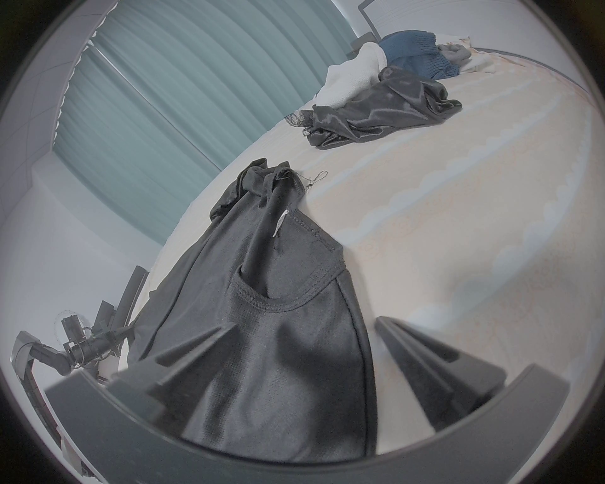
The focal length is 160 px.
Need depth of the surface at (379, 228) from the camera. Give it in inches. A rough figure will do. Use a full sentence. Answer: From the lens, the surface at (379, 228) is about 4 in away.
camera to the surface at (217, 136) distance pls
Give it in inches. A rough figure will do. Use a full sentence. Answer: Along the camera's viewing axis, the surface at (217, 136) is 48 in out.
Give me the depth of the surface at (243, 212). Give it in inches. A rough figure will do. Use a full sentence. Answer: From the lens, the surface at (243, 212) is about 10 in away.
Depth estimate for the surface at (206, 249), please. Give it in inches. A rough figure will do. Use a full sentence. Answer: Seen from the camera, the surface at (206, 249) lies at a depth of 10 in.
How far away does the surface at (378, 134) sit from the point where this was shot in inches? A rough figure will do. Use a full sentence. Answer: The camera is separated from the surface at (378, 134) by 6 in.
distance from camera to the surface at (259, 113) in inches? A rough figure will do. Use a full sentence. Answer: The surface at (259, 113) lies at roughly 45 in from the camera.
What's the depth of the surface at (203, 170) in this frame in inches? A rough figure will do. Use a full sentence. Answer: The distance from the camera to the surface at (203, 170) is 56 in.
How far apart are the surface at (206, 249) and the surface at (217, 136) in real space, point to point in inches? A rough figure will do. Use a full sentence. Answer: The estimated distance from the surface at (217, 136) to the surface at (206, 249) is 59 in.
